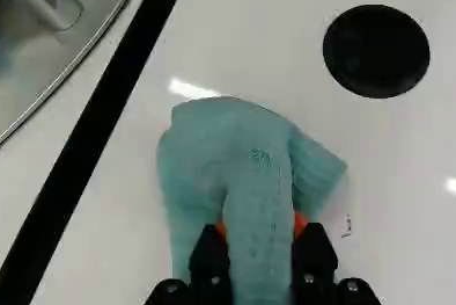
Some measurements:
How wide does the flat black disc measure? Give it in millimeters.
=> 90mm
